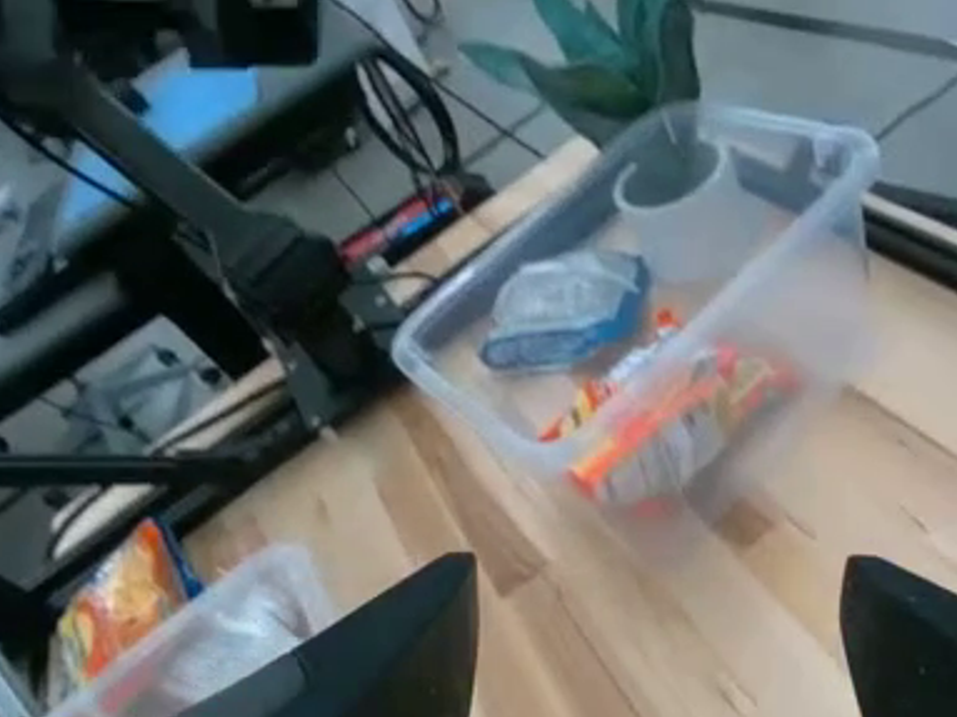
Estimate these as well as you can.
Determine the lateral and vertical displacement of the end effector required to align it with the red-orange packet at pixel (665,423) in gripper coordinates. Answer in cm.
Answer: 2.9 right / 7.5 down
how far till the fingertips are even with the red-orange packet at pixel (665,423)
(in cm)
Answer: 29.5
